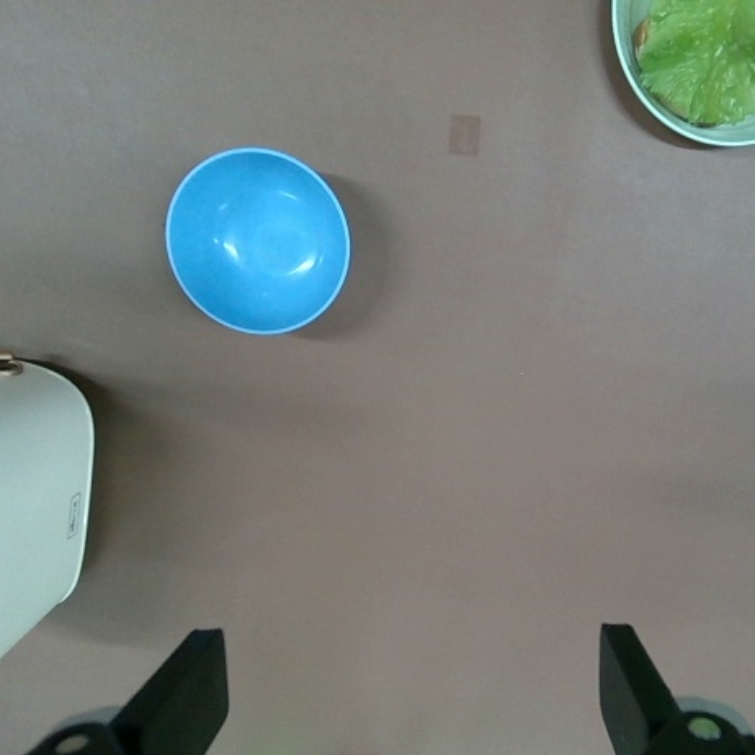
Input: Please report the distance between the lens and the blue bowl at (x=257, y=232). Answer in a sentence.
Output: Measured from the camera, the blue bowl at (x=257, y=232) is 51.1 cm away.
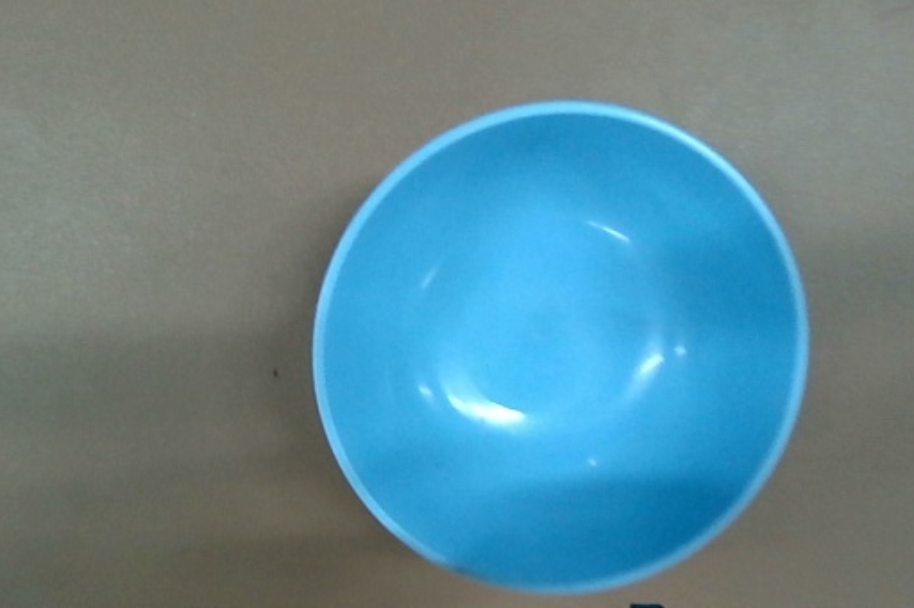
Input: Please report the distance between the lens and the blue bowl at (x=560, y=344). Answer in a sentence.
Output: Measured from the camera, the blue bowl at (x=560, y=344) is 23.6 cm away.
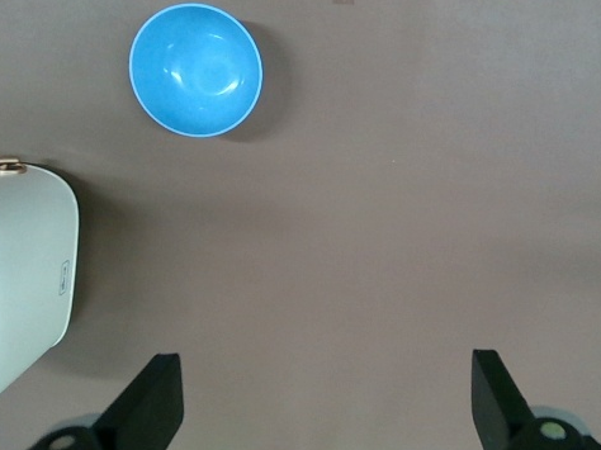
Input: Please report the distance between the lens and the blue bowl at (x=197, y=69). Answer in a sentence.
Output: Measured from the camera, the blue bowl at (x=197, y=69) is 54.7 cm away.
